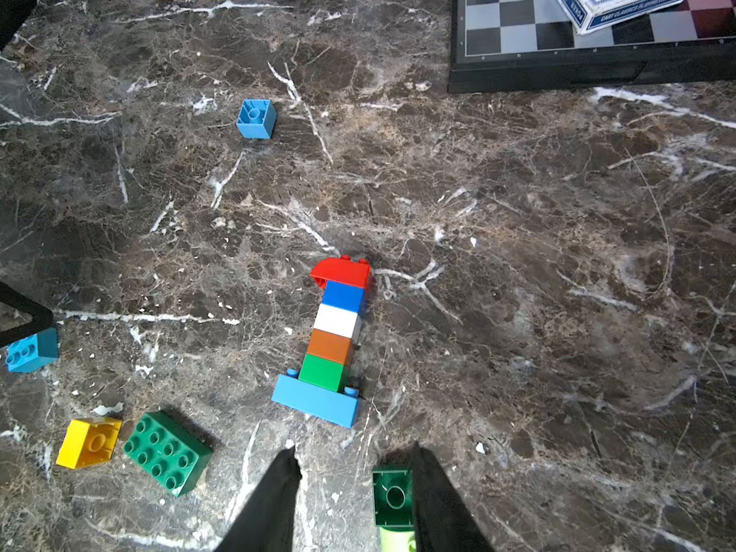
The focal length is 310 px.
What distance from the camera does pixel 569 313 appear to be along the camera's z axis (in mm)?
259

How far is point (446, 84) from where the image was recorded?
0.343 m

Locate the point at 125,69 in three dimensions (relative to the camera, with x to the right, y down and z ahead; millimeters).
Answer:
(-333, -263, 410)

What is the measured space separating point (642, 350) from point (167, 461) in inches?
14.86

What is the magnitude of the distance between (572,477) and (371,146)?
0.313m

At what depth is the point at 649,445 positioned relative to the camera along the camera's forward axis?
0.227m

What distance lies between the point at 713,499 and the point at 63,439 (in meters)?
0.511

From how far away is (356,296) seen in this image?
24.7 cm

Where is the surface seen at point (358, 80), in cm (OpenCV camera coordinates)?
(-1.2, -20.8, 35.9)

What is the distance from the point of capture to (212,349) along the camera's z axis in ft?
0.913

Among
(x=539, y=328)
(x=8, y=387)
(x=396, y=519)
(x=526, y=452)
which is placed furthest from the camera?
(x=8, y=387)

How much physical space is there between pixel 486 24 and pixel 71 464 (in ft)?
1.719

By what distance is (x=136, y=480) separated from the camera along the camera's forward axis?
24.9cm

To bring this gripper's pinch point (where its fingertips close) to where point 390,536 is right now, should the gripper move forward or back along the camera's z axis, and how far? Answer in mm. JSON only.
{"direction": "forward", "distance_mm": 115}

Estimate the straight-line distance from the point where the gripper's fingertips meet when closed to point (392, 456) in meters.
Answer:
0.166

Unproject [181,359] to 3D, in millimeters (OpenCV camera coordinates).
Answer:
(-175, 74, 278)

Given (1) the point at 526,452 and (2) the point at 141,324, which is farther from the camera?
(2) the point at 141,324

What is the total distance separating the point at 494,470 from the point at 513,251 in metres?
0.164

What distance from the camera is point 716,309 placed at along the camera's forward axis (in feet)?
0.819

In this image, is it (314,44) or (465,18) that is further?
(314,44)

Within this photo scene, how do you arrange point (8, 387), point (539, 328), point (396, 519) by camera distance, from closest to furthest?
point (396, 519) < point (539, 328) < point (8, 387)

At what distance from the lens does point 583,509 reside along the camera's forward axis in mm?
218

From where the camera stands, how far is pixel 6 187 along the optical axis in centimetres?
36.8

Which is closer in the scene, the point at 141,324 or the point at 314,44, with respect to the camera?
the point at 141,324

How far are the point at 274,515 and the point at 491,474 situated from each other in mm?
215

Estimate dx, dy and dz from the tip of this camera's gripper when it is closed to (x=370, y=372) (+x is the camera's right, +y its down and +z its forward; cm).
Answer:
(0.7, 2.3, 16.6)

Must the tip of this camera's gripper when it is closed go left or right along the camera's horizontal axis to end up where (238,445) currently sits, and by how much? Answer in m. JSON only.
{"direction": "left", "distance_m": 0.104}
